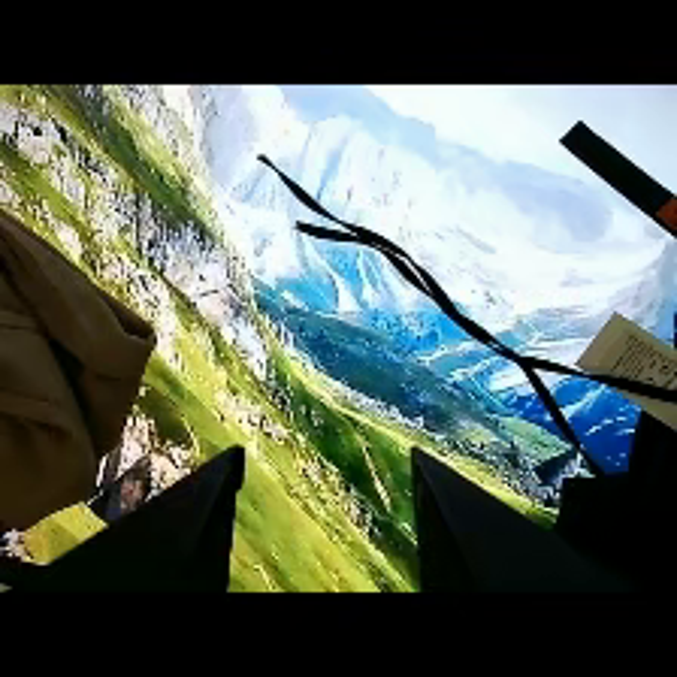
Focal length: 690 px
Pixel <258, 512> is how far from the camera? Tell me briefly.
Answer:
Maybe 571mm.
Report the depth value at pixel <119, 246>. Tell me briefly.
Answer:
Roughly 583mm.
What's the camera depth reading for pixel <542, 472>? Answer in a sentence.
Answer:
It's 569mm away.
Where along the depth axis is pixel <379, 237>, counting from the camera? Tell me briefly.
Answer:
Depth: 580mm.
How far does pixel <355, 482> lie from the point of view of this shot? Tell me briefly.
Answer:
Looks like 572mm.
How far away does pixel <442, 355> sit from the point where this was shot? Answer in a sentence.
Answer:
I'd say 575mm.
